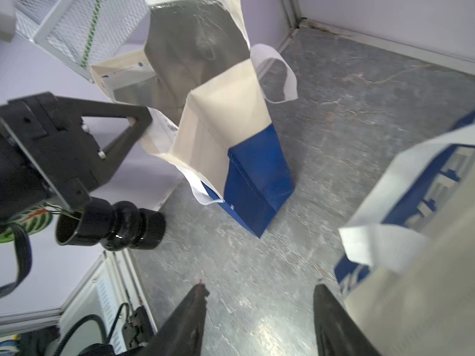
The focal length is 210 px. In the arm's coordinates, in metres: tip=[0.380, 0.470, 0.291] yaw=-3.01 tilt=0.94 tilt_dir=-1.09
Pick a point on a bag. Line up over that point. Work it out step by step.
Bag: at (209, 95)
Where the gripper would land: (334, 281)
Offset right in the picture: about -0.065 m
Offset up in the picture: about 0.158 m
Picture right, in the arm's axes = (cos(yaw), sin(yaw)) = (cos(-3.01), sin(-3.01)) = (-0.991, -0.131)
Picture up, in the arm's axes = (-sin(yaw), cos(yaw)) = (0.131, -0.991)
Move = offset right * picture right + offset up * picture up = -0.065 * (-0.991, -0.131) + 0.158 * (0.131, -0.991) = (0.085, -0.148) m
Target = tip + move = (0.380, 0.470) + (0.085, -0.148) = (0.465, 0.322) m
Distance to move = sqrt(0.085^2 + (-0.148)^2) = 0.171 m
Already lined up (within 0.02 m)? 0.171 >= 0.02, so no
